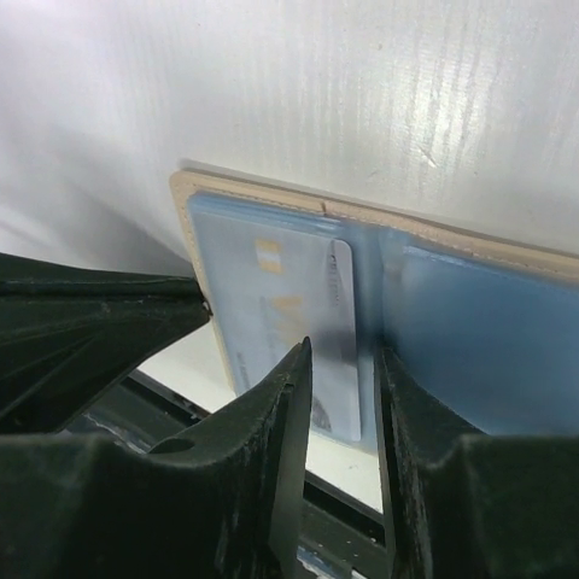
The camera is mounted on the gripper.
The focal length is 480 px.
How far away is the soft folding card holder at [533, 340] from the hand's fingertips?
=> approximately 5.9 cm
